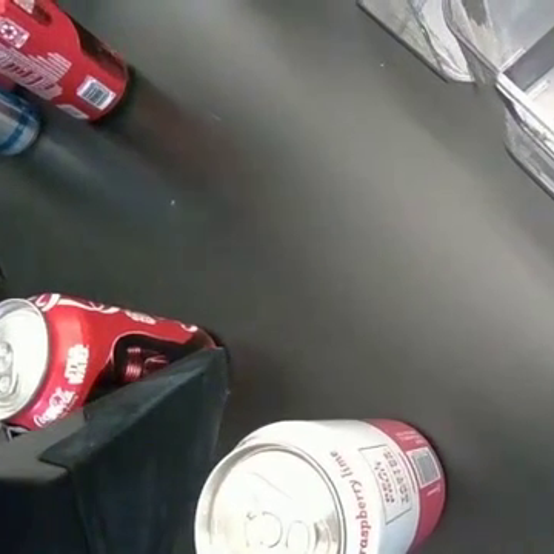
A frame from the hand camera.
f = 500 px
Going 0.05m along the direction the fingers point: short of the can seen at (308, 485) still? Nope.
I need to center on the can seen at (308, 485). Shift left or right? Left.
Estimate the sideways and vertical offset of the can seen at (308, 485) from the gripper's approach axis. Left by 0.025m and down by 0.062m.
